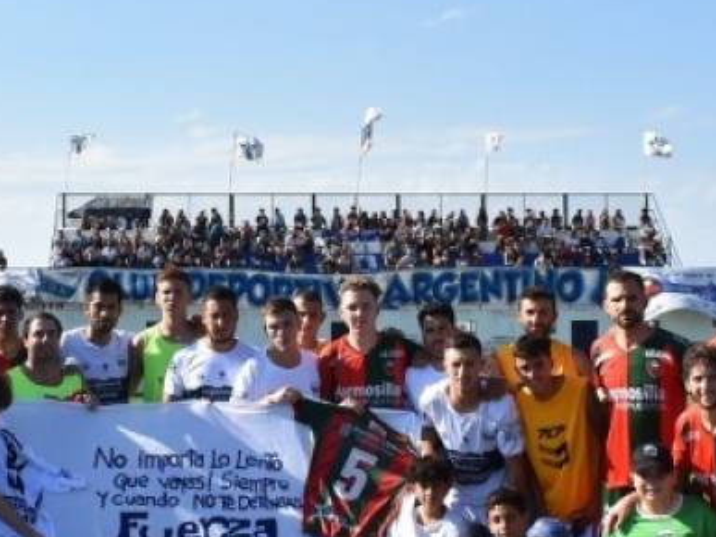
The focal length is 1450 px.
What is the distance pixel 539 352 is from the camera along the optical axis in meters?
7.12

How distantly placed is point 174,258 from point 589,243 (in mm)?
10807

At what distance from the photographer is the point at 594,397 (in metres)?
7.30

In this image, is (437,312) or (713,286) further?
(713,286)

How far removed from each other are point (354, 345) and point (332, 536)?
1.21 meters

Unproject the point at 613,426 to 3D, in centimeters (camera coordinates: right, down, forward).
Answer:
(124, 78, 719)

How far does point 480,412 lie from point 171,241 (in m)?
32.1

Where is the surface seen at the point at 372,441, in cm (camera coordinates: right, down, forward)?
(7, 89, 742)

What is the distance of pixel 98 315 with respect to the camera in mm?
8475

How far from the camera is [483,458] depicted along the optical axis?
23.8 ft

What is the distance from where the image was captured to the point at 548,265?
123 ft

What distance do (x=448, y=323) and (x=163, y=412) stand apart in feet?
5.78

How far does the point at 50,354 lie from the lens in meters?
7.70

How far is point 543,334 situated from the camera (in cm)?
738

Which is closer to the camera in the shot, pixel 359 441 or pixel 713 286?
pixel 359 441

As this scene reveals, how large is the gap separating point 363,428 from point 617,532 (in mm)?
1432

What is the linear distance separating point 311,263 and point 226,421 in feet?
105

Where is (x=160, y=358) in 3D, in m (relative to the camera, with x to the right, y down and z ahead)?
(-1.17, 0.53, 8.49)

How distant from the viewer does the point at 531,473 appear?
7282 mm

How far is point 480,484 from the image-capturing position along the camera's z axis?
728cm
